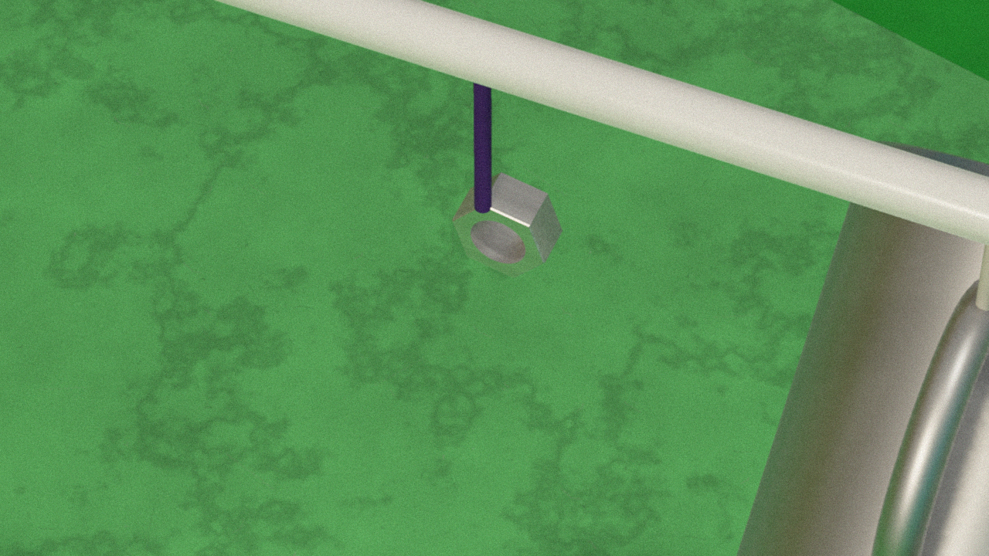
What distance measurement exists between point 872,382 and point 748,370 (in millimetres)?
405

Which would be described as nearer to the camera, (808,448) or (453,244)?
(808,448)

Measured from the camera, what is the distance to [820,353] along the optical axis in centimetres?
76.1

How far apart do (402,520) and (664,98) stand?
1.412ft

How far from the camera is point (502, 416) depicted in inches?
44.74

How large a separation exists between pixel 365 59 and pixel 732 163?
55.3 centimetres

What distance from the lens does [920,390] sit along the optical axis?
70.4 centimetres

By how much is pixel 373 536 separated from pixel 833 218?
0.203m

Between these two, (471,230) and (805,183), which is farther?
(471,230)

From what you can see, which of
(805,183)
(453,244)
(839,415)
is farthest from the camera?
(453,244)

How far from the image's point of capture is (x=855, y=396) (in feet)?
2.452

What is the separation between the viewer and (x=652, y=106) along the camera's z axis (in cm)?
69.8

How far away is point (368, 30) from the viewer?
71.5cm

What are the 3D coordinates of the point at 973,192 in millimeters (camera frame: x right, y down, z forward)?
(93, -17, 682)

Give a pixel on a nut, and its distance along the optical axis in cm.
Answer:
(509,227), 75.1 cm

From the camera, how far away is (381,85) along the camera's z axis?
1.233 metres

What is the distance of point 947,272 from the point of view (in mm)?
734

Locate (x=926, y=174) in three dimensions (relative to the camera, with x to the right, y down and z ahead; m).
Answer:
(0.084, -0.020, 0.684)
